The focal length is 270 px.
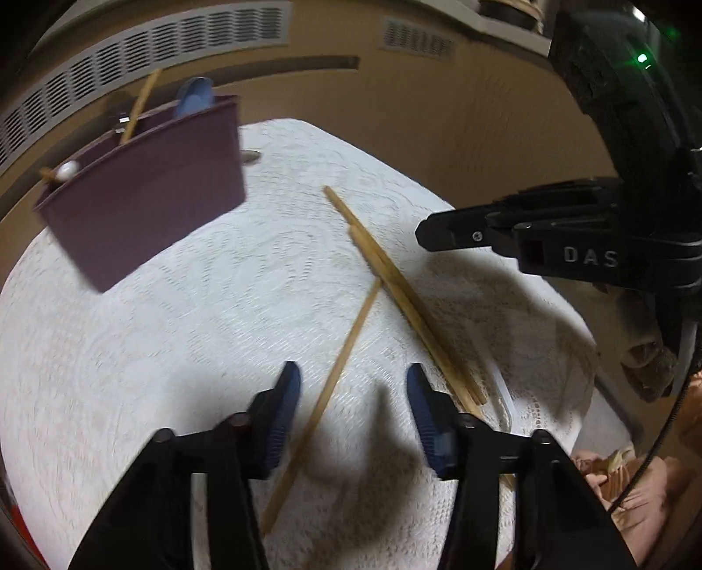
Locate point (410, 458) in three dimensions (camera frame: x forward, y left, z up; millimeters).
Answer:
(131, -33, -92)

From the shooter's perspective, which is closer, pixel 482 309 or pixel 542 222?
pixel 542 222

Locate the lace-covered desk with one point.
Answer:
(132, 373)

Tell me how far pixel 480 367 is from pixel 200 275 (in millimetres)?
217

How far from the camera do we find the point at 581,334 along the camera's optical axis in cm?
19.3

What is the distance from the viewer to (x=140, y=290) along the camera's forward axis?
0.17 m

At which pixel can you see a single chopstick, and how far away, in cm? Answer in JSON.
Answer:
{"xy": [324, 397], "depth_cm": 14.8}

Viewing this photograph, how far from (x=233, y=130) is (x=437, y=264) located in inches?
8.08

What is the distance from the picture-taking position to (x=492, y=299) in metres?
0.20

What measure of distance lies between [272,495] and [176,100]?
0.43 metres

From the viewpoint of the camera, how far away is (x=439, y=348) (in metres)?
0.17

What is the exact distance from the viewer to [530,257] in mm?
65

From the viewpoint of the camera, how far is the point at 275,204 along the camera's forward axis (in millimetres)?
238

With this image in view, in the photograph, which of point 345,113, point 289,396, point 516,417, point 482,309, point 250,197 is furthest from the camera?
point 345,113

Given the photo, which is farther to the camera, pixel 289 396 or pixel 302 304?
pixel 302 304

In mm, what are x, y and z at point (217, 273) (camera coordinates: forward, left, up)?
(188, 102, 17)

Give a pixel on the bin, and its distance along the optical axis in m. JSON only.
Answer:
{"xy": [145, 197], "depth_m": 0.151}

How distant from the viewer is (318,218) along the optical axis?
234 millimetres

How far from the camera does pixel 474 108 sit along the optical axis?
592mm

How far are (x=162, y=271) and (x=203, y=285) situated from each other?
47 mm
